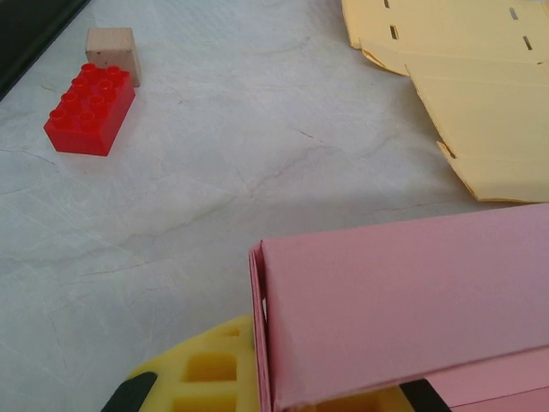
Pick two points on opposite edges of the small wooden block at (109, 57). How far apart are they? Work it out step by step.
True span: about 3.2 cm
Opposite edges: (87, 57), (137, 57)
Span in the image = 137 - 87 = 50 px
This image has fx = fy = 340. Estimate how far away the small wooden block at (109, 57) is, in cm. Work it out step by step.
Depth = focal length * true span / span in the image = 340 * 3.2 / 50 = 21.8 cm
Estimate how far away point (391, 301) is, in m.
0.06
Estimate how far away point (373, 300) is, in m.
0.06
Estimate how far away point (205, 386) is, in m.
0.06
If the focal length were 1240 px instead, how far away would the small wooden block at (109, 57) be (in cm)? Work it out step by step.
Depth = focal length * true span / span in the image = 1240 * 3.2 / 50 = 79.4 cm
